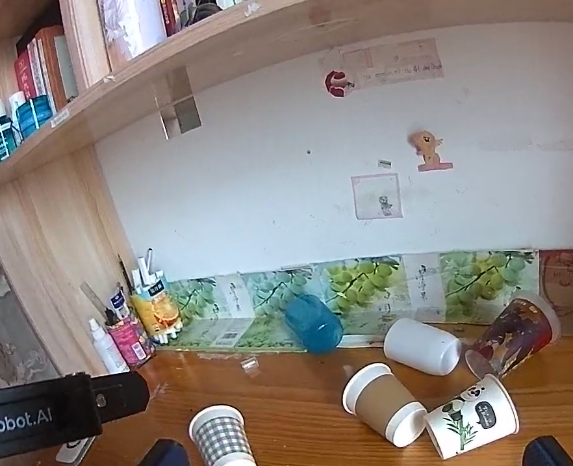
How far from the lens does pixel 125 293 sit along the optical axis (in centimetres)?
79.1

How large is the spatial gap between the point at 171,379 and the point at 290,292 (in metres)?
0.27

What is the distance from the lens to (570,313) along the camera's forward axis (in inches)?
19.29

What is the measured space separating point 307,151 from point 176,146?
252 mm

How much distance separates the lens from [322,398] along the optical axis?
50.0cm

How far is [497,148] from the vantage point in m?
0.49

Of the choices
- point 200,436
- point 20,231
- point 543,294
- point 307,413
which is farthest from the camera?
point 20,231

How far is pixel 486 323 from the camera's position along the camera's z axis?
54.0 centimetres

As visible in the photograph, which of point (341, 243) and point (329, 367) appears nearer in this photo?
point (329, 367)

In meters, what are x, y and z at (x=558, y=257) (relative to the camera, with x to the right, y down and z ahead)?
(0.398, 0.019, 0.497)

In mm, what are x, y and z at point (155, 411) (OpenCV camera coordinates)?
(-224, 276, 585)

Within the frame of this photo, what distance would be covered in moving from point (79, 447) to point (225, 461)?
329 millimetres

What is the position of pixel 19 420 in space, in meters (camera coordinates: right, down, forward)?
(-0.080, 0.046, 0.088)

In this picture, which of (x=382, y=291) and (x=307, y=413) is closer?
(x=307, y=413)

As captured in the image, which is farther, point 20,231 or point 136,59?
point 20,231

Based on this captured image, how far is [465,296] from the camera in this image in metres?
0.58

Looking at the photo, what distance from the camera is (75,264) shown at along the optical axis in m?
0.72

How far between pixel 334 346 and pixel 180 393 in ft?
0.88

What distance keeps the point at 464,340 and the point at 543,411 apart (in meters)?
0.18

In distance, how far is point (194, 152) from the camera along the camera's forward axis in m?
0.69

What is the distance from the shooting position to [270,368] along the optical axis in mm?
602

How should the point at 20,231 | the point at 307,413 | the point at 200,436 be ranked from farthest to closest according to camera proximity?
the point at 20,231 → the point at 307,413 → the point at 200,436

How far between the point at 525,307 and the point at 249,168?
1.536 feet
